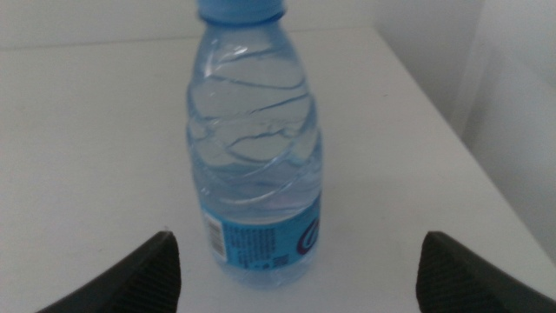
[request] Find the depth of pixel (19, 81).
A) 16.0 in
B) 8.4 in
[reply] A
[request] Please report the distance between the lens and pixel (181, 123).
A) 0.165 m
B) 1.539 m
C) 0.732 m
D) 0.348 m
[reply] D
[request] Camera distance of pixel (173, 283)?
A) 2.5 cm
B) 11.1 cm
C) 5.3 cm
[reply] B
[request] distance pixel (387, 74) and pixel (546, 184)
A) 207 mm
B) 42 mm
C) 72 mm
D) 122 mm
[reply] A
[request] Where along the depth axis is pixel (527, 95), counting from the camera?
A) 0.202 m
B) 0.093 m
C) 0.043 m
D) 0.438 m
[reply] D
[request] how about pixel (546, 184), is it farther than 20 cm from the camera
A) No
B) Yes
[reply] B
